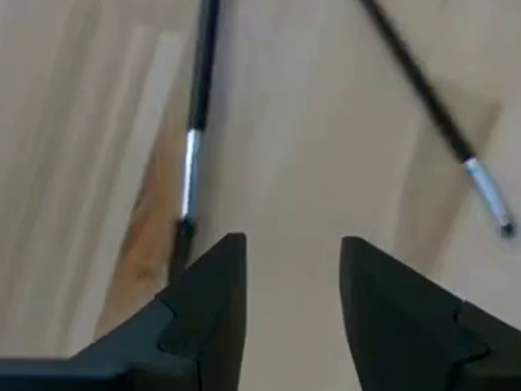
<question>Tell me the distance between the camera and the dark brush seen at (203,76).</question>
<answer>0.175 m</answer>
<question>Teleop check: in the wrist view, should I jog up or down to line up with the dark brush seen at (203,76), and how far?</question>
<answer>0.028 m up</answer>
<question>The dark brush seen at (203,76) — left of the gripper or not?</question>
<answer>yes</answer>
